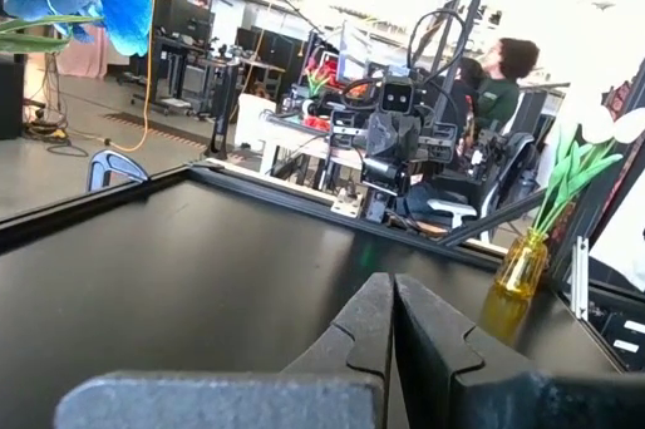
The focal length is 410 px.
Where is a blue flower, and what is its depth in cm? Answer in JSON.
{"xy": [131, 26], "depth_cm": 11.0}
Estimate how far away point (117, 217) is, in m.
0.53
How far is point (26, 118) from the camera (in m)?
3.50
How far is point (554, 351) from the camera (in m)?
0.53
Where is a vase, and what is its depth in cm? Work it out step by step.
Position in the image: (512, 290)
Edge pixels: (496, 276), (534, 293)
Apparent span = sqrt((534 - 496)^2 + (293 - 276)^2) = 42 px
Physical span ≈ 6.5 cm
Depth = focal length * physical span / apparent span = 410 * 6.5 / 42 = 63.5 cm
